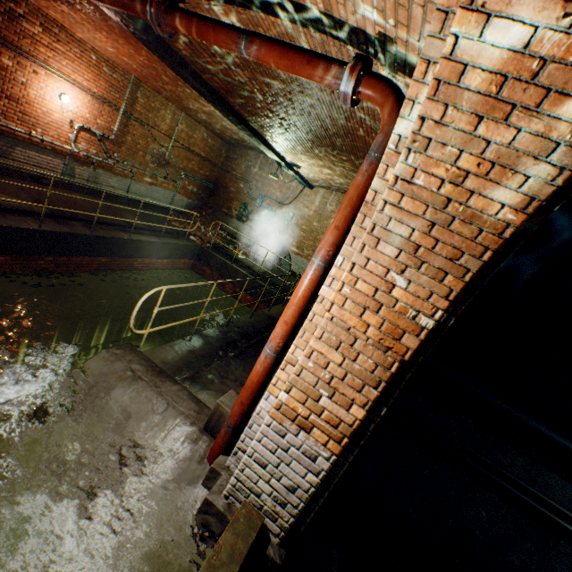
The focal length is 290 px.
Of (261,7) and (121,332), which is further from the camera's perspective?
(121,332)

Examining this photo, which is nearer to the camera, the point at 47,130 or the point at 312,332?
the point at 312,332

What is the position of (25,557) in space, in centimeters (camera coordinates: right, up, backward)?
(-201, -210, -221)

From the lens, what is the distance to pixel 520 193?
1365mm

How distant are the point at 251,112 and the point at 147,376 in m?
5.74

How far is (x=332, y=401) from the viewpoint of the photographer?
2.29 m

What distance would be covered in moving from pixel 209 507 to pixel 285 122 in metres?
6.84

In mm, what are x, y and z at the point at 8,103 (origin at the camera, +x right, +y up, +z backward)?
(-6690, 4406, -6895)

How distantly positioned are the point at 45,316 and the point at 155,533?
26.1 ft

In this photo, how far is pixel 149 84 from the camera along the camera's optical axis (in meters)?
9.20

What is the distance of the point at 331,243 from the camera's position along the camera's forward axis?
2.54 meters

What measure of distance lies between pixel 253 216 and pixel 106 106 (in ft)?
22.4

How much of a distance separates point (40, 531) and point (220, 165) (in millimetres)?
14446

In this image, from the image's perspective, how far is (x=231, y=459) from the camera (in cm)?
301

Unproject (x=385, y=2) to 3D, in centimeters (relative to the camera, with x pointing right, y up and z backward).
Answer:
(71, 203, -204)

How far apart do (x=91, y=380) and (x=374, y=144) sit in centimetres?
410

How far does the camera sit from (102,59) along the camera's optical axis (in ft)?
26.3

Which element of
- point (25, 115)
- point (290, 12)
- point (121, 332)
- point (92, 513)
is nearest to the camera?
point (92, 513)

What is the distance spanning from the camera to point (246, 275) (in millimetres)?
11719

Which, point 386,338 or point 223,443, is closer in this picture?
point 386,338

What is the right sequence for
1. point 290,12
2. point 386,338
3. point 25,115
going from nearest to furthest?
point 386,338 < point 290,12 < point 25,115

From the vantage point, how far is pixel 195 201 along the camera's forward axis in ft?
46.3

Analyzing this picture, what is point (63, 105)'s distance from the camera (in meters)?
7.77
